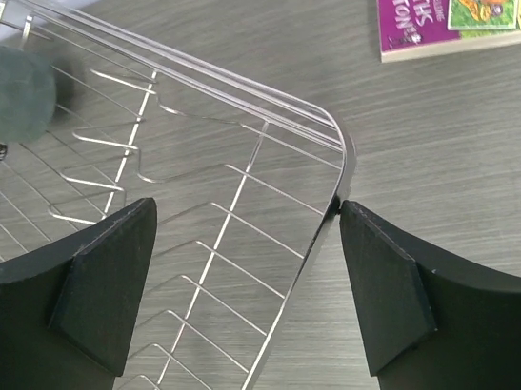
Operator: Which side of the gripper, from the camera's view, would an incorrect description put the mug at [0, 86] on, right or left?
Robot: right
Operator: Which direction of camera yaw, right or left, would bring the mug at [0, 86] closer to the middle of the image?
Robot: left
